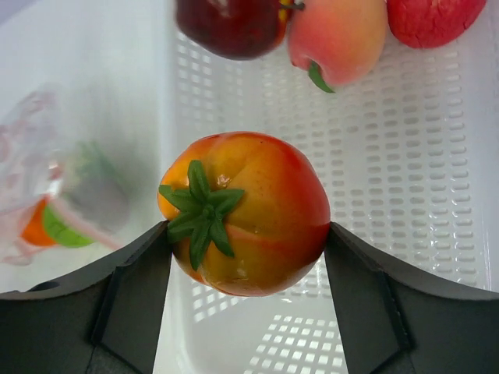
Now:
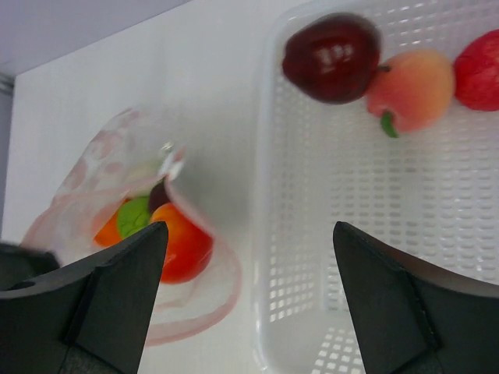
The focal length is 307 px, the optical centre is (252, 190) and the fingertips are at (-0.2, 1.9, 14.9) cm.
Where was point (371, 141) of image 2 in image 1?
[307, 100]
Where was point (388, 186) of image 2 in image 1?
[329, 151]
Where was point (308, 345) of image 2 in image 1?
[245, 341]
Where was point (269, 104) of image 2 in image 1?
[167, 69]
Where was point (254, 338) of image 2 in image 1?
[177, 342]
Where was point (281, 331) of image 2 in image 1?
[209, 330]
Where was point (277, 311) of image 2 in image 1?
[206, 308]
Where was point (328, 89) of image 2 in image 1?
[228, 41]
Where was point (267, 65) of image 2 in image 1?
[160, 19]
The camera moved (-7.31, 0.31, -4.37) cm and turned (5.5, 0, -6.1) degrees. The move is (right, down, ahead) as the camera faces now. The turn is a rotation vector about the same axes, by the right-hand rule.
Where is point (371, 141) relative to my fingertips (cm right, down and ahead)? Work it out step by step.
Same point in image 1: (307, 100)
Lens distortion: small
Without the rotation = (307, 100) rotated by (-5.5, 0, 6.1) degrees = (313, 137)
Parallax in x = 313 - 371 = -58 px
Pixels from centre = 313 - 252 = 61 px
Depth = (focal length * move right - pixels from centre * move ahead) / parallax = (307 * (-7.31) - 61 * (-4.37)) / (-58) = (-2244.17 - (-266.57)) / (-58) = -1977.6 / (-58) = 34.1 cm
Right of the camera = (x - centre x) * depth / focal length = (371 - 252) * 34.1 / 307 = 13.2 cm
Down from the camera = (y - centre y) * depth / focal length = (141 - 190) * 34.1 / 307 = -5.4 cm
From the fingertips = (right, down, depth) - fingertips = (13.2, -5.4, 34.1) - (-0.2, 1.9, 14.9) = (13.4, -7.3, 19.2) cm
Between the fingers? no
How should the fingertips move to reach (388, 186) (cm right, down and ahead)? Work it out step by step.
Same point in image 1: (329, 151)
Lens distortion: small
Without the rotation = (329, 151) rotated by (-5.5, 0, 6.1) degrees = (331, 189)
Parallax in x = 331 - 388 = -57 px
Pixels from centre = 331 - 252 = 79 px
Depth = (focal length * move right - pixels from centre * move ahead) / parallax = (307 * (-7.31) - 79 * (-4.37)) / (-57) = (-2244.17 - (-345.23)) / (-57) = -1898.94 / (-57) = 33.3 cm
Right of the camera ≈ 14.9 cm
Down from the camera ≈ -0.4 cm
From the fingertips = (right, down, depth) - fingertips = (14.9, -0.4, 33.3) - (-0.2, 1.9, 14.9) = (15.1, -2.3, 18.4) cm
Between the fingers? no
